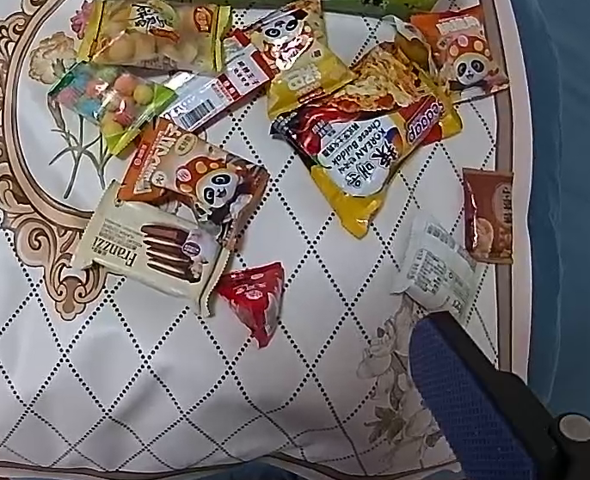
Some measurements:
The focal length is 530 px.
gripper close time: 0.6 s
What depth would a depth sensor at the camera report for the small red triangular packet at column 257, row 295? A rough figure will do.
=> About 420 millimeters
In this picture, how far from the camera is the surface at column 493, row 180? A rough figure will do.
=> About 519 millimeters
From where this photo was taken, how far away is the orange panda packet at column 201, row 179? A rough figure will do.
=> About 423 millimeters
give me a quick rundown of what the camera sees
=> Assorted packaged snacks and sweets are scattered on a pale cloth with a dotted diamond pattern, with part of a dark gripper at the lower right.
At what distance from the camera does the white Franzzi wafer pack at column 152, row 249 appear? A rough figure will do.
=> About 419 millimeters
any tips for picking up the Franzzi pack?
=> Grip it gently across its narrow side so the contents don't get crushed.
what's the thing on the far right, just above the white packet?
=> It's a small brown packet.
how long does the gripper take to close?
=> It takes 0.6 s to close.
